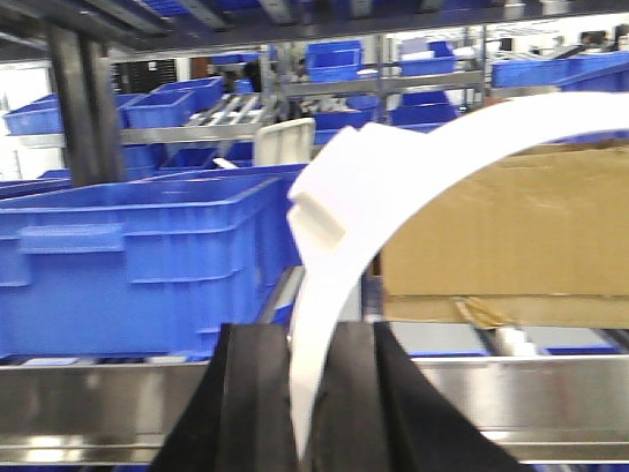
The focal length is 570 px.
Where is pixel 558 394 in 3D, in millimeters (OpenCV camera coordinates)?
(219, 142, 524)

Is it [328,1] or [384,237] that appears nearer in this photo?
[384,237]

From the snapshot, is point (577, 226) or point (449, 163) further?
point (577, 226)

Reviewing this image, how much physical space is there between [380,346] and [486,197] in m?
0.517

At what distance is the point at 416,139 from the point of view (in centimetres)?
11.2

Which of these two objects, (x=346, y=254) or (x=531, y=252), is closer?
(x=346, y=254)

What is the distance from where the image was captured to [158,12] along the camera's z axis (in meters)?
1.144

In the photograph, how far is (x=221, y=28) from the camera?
1.211 m

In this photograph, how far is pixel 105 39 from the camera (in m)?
1.123

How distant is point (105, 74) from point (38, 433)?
2.546 feet

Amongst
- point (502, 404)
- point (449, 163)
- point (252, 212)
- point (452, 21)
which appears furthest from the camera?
point (452, 21)

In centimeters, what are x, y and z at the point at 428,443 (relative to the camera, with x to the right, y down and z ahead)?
(1.6, 2.8, 8.0)

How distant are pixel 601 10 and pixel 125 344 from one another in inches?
41.05

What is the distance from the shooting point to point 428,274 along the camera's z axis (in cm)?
62.8

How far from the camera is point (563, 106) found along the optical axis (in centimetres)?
10.3

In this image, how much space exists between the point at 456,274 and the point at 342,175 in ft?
1.740

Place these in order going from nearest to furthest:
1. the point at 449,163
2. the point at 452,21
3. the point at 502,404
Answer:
the point at 449,163
the point at 502,404
the point at 452,21

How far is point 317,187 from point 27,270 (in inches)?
21.07

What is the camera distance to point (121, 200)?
0.932m

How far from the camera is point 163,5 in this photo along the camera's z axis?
109.6 centimetres

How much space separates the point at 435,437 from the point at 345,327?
0.120 feet

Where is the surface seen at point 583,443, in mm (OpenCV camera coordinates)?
(243, 188, 529)

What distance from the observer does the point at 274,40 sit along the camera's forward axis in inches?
49.33
